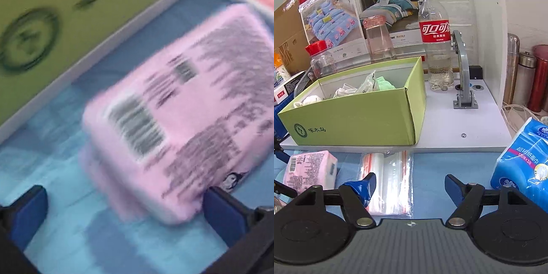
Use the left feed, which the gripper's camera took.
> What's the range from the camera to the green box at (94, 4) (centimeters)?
14.4 cm or so.
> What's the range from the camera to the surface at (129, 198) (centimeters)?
16.2 cm or so.
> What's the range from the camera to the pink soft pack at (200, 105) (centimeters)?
14.5 cm or so.
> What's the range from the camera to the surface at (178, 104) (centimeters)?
14.2 cm or so.
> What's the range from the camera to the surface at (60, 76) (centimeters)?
16.8 cm or so.
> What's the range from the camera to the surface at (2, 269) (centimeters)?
6.4 cm or so.
